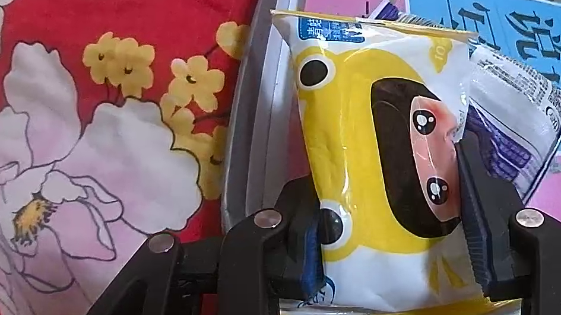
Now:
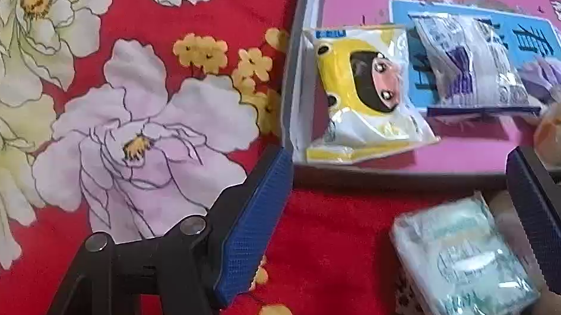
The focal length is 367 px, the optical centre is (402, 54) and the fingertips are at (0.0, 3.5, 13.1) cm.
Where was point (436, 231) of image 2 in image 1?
out of view
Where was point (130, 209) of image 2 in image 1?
[33, 313]
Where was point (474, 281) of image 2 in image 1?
out of view
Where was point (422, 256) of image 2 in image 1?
out of view
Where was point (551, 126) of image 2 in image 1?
out of view
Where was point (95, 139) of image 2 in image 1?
out of view
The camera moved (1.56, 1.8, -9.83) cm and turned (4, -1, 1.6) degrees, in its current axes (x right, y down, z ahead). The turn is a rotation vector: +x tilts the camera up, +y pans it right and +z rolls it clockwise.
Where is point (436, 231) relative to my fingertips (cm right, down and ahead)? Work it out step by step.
Match in image 1: out of view, so can't triangulate
Estimated depth ≈ 17.6 cm
Right of the camera ≈ 1.7 cm
Down from the camera ≈ 9.3 cm
Offset = (right, down, depth) - fingertips = (1.7, 9.3, 17.6) - (0.0, 3.5, 13.1) = (1.7, 5.8, 4.5) cm
Between the fingers? no
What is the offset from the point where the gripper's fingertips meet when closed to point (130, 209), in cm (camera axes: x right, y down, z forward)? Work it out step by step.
Match in image 1: (33, 313)
Lens distortion: too large to triangulate
Estimated depth ≈ 14.5 cm
Right of the camera ≈ -14.7 cm
Down from the camera ≈ 8.4 cm
Offset = (right, down, depth) - fingertips = (-14.7, 8.4, 14.5) - (0.0, 3.5, 13.1) = (-14.7, 4.9, 1.4) cm
Between the fingers? no
